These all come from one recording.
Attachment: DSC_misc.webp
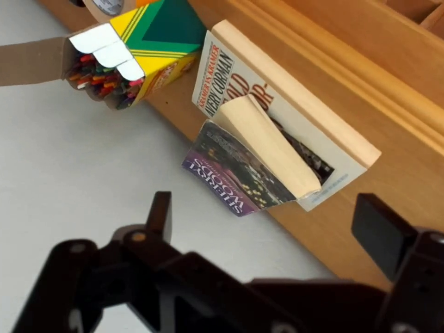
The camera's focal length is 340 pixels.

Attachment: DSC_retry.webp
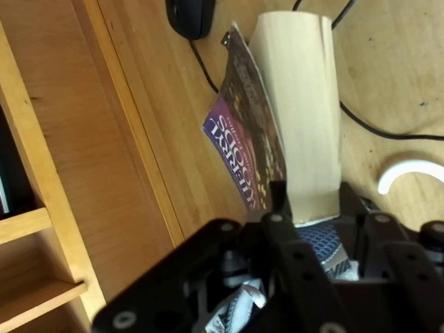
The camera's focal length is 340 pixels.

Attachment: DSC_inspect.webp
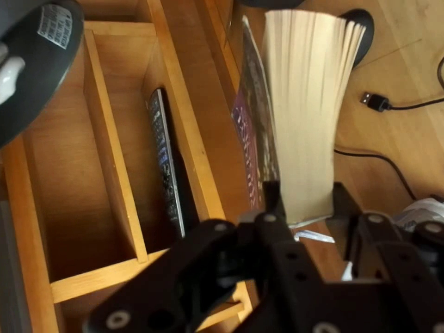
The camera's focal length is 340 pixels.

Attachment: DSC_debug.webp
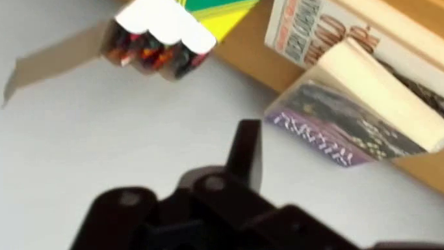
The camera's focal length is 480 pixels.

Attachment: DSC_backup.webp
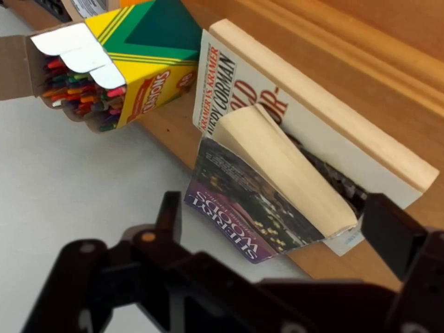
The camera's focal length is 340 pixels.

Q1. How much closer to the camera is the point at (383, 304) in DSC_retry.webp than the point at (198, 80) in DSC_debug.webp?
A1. 18.8 inches.

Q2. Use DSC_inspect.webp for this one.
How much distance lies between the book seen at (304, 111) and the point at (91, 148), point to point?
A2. 16.7 inches.

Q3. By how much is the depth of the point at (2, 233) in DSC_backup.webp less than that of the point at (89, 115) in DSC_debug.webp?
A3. 6.7 inches.

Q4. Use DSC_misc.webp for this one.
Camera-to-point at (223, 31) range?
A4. 11.9 inches.

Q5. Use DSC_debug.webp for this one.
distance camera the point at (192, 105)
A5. 21.5 inches.

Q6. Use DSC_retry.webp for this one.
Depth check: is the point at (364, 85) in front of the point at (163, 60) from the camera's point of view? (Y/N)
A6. Y.

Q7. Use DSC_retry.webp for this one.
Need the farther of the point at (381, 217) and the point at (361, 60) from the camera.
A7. The point at (361, 60).

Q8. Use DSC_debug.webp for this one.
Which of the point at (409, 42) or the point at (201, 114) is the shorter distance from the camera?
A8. The point at (409, 42).

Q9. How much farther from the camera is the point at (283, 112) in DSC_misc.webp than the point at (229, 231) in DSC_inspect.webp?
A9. 7.0 inches.

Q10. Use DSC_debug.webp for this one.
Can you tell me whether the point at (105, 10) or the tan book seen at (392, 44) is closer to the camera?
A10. The tan book seen at (392, 44).

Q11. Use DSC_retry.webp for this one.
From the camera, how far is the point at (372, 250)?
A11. 4.6 inches.

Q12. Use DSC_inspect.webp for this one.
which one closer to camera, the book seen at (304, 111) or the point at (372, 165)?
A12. The book seen at (304, 111).

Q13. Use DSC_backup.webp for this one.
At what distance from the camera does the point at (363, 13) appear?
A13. 9.3 inches.

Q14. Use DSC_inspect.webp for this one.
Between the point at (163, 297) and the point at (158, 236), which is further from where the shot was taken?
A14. The point at (158, 236).

